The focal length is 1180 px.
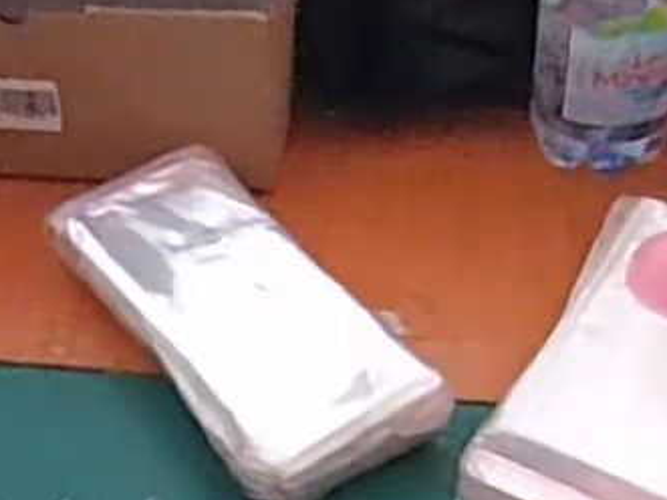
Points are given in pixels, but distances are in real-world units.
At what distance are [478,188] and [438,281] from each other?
6.4cm

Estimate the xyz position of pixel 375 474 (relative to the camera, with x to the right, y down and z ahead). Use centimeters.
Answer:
(1.4, 8.7, 48.0)

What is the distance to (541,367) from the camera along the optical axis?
50.4 cm

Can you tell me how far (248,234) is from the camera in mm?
527

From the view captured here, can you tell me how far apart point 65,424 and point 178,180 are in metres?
0.124

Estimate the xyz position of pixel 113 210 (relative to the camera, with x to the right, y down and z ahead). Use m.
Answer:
(-0.100, -0.018, 0.533)

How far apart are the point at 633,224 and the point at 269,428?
0.695 feet

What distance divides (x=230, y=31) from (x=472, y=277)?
0.174 m

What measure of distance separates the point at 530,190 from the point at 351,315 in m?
0.172

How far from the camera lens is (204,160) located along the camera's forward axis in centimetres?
56.2

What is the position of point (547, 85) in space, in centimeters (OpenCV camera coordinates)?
(10.0, -8.0, 59.6)

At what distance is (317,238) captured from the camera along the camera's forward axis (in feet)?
2.006

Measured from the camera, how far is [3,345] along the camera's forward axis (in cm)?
52.4

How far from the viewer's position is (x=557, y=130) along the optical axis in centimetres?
61.2

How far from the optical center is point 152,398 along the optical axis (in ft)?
1.672

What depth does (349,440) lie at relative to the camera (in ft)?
1.474

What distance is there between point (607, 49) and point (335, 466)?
0.798ft

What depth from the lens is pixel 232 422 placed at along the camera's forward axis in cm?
44.7
